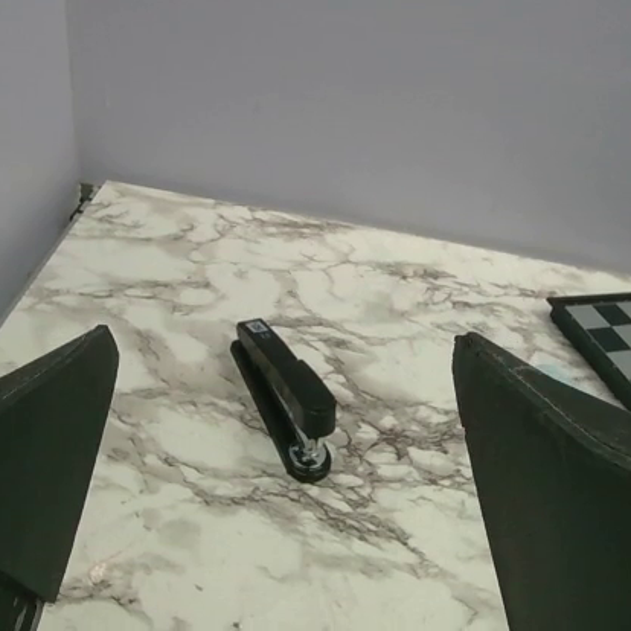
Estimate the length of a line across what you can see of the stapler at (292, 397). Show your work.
Actual size ≈ 14.3 cm
Edges: (255, 319), (327, 471)
Size in the image = √((327 − 255)² + (471 − 319)²) = 168 px
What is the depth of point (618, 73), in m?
0.624
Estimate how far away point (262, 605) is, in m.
0.374
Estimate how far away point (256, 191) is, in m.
0.747
